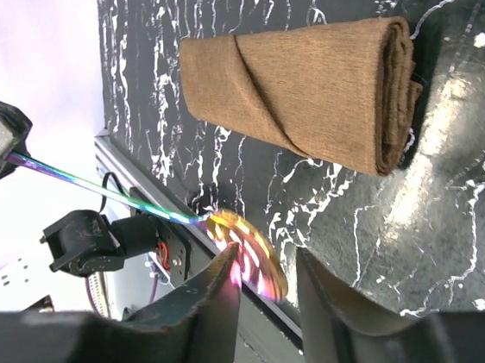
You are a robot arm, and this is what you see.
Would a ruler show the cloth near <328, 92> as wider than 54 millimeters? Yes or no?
yes
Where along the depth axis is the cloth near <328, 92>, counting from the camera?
The camera sees the cloth near <328, 92> at a depth of 22.4 centimeters.
